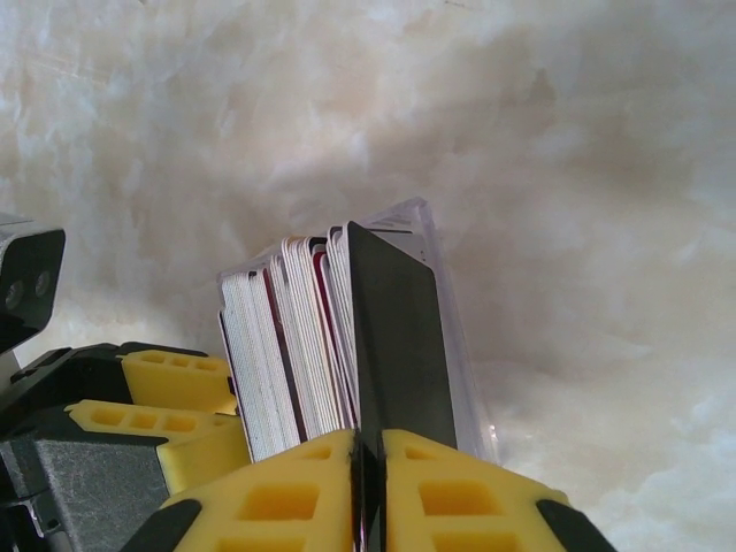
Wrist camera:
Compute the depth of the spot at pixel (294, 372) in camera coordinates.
0.142 m
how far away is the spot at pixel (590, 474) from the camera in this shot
0.160 m
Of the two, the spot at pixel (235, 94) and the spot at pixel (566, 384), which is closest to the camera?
The spot at pixel (566, 384)
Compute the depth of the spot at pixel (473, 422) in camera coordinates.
0.179 m
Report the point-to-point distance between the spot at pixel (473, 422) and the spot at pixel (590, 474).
0.044 m
